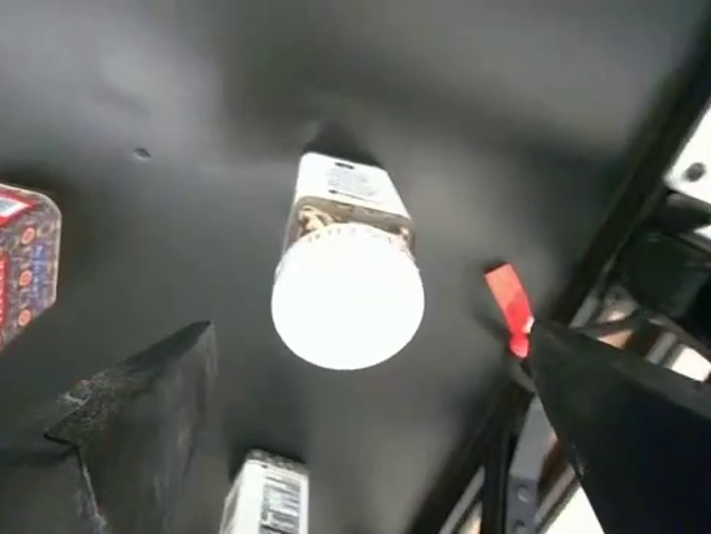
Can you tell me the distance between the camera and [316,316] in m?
0.141

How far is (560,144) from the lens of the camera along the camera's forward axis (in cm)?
22.9

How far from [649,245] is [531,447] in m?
0.126

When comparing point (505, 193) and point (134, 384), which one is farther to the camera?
point (505, 193)

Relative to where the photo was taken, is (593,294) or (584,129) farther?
(593,294)

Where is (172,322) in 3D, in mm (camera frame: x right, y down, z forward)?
(-100, 30, 261)

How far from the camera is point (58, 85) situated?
206 millimetres

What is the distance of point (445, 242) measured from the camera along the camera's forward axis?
248 millimetres

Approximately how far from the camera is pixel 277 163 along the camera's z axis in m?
0.226

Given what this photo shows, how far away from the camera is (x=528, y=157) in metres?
0.231

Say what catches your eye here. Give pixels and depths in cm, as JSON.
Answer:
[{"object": "white-capped jar", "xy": [344, 289], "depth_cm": 13.8}]

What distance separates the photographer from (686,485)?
68mm

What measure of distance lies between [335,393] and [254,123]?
0.160m

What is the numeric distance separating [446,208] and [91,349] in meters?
0.210

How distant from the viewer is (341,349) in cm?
14.5

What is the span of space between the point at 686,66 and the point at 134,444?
10.22 inches

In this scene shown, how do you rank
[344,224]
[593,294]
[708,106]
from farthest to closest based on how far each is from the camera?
1. [593,294]
2. [708,106]
3. [344,224]

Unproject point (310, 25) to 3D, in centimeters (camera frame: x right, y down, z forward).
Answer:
(-1.9, -10.2, 20.2)
